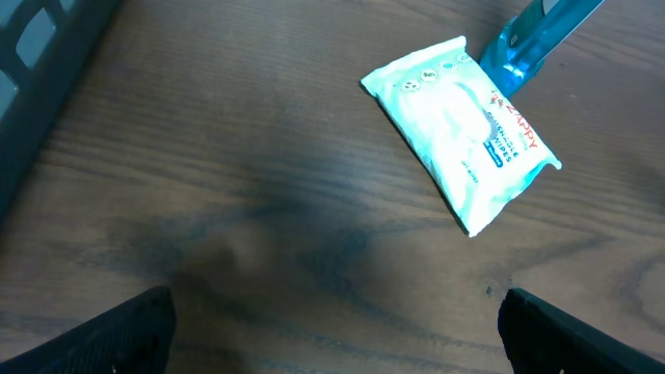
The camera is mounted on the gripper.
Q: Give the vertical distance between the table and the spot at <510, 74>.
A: 0.025 m
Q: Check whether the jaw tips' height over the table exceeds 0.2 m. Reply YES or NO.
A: NO
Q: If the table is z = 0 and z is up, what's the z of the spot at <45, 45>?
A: 0.034 m
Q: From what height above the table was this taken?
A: 0.188 m
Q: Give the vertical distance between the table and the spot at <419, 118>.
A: 0.023 m
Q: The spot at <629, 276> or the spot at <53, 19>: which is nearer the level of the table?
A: the spot at <629, 276>
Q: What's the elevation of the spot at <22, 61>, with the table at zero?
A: 0.041 m
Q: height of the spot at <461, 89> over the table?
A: 0.035 m
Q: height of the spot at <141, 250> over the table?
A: 0.000 m
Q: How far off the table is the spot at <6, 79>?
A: 0.043 m
